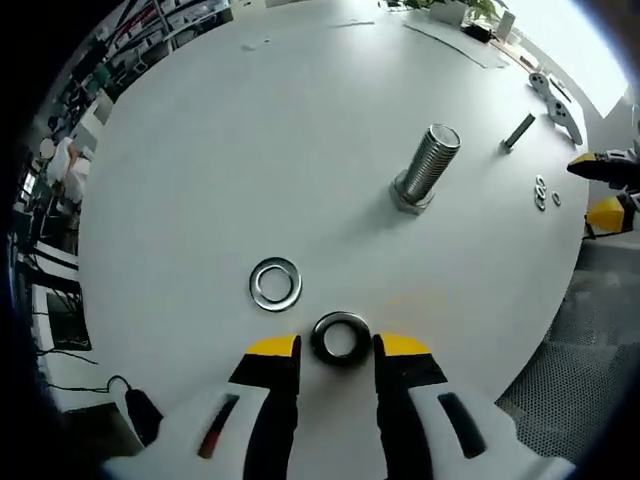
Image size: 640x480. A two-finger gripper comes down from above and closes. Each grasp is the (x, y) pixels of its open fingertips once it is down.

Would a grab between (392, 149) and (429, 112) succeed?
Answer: No

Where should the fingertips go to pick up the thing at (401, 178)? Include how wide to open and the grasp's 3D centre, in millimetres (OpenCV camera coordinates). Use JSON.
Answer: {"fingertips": [[378, 145], [468, 196]], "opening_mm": 64, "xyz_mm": [54, -44, 112]}

